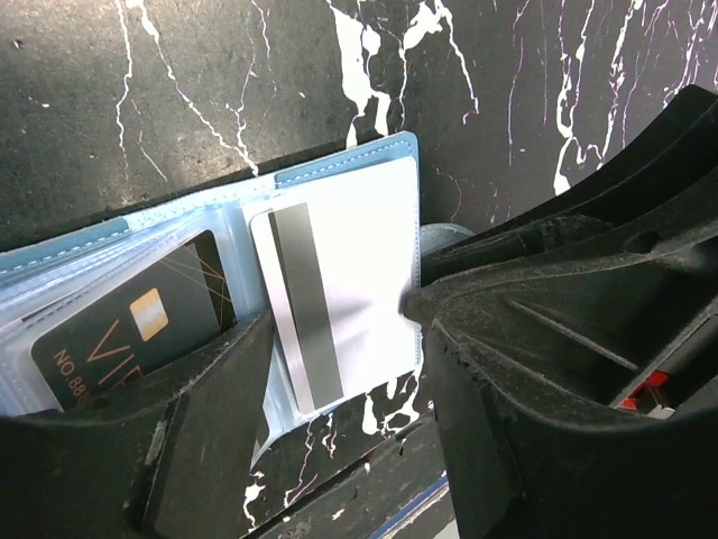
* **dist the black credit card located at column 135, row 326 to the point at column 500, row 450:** 9 cm
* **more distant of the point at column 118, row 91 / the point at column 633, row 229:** the point at column 633, row 229
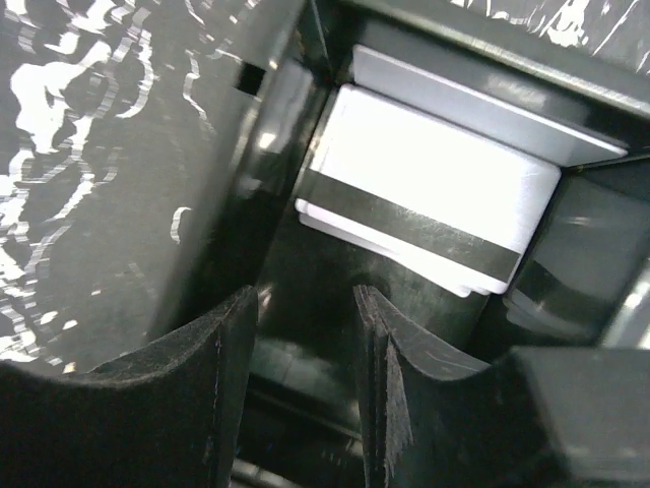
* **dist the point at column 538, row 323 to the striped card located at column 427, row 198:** 6 cm
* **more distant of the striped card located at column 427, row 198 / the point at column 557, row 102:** the striped card located at column 427, row 198
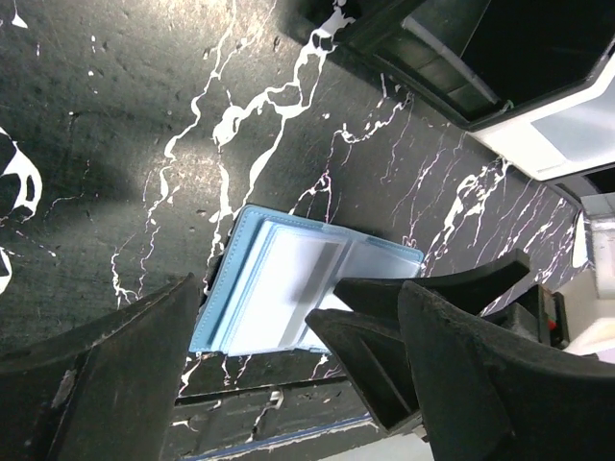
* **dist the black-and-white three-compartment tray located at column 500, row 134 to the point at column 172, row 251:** 21 cm
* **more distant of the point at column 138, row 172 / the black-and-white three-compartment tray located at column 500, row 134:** the black-and-white three-compartment tray located at column 500, row 134
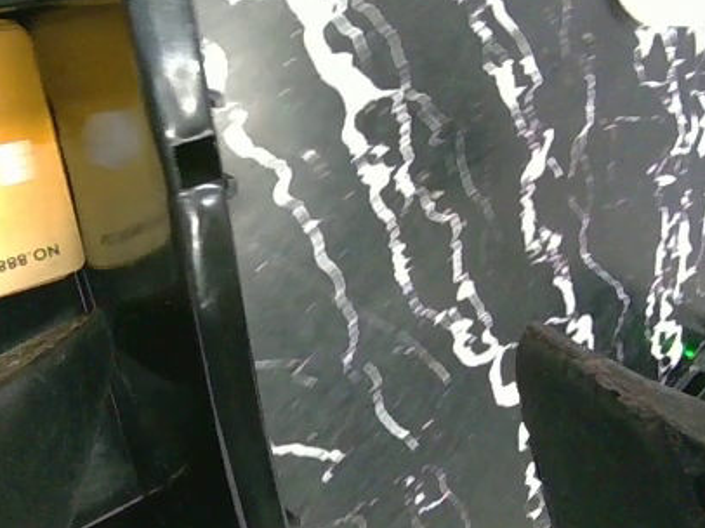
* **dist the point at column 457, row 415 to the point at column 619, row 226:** 12 cm
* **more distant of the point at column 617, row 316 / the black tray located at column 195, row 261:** the point at column 617, row 316
